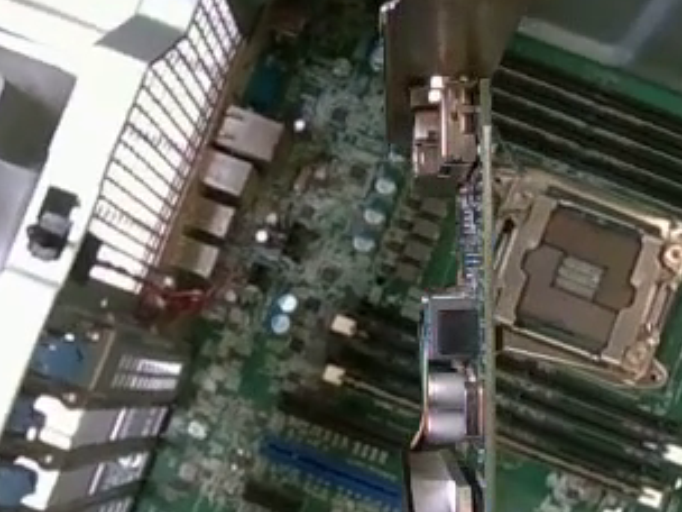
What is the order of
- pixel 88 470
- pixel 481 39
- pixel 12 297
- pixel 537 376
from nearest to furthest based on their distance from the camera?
pixel 481 39 → pixel 12 297 → pixel 88 470 → pixel 537 376

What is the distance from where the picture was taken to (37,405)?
275 mm

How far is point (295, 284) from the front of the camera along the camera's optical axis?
1.264 ft

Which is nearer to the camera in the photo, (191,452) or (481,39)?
(481,39)

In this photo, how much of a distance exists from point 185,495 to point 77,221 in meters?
0.173

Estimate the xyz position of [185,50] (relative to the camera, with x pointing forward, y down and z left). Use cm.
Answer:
(31.1, -6.8, 5.2)

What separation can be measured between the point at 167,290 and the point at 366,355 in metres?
0.086

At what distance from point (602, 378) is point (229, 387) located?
0.159 meters

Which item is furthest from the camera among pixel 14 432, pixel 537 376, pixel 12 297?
pixel 537 376

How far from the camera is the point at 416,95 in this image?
0.558ft

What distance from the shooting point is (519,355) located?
372 millimetres

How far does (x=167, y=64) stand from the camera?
0.877 ft

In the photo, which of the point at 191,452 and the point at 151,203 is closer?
the point at 151,203

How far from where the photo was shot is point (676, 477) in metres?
0.351

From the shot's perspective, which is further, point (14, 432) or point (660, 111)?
point (660, 111)

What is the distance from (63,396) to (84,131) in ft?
0.272

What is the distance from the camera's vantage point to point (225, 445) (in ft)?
1.236

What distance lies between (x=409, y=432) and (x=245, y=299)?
0.090m

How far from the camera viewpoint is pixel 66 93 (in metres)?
0.423

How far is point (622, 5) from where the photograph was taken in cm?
35.1

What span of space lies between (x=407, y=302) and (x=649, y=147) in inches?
4.90

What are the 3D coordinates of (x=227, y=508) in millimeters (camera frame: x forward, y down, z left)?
(373, 108, 49)

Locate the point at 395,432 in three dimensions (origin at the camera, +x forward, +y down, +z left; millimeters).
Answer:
(368, 74, -23)
